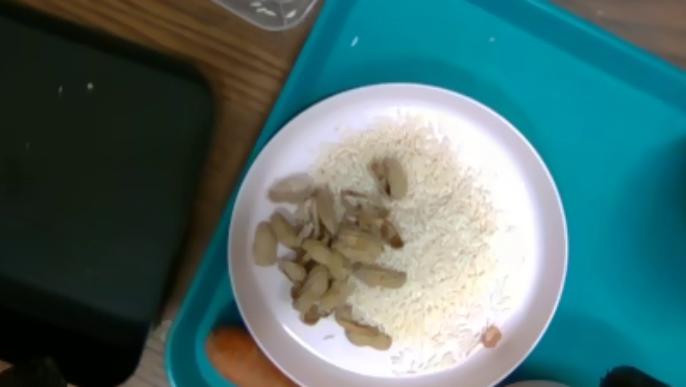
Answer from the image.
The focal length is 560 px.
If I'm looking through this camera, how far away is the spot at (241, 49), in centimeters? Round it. The depth is 32 cm.
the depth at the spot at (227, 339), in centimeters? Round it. It's about 31 cm away.
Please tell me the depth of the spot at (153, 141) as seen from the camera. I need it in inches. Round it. Approximately 13 in.
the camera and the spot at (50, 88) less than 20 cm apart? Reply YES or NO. NO
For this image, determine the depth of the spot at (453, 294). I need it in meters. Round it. Maybe 0.32 m.
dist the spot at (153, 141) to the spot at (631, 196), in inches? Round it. ~11 in
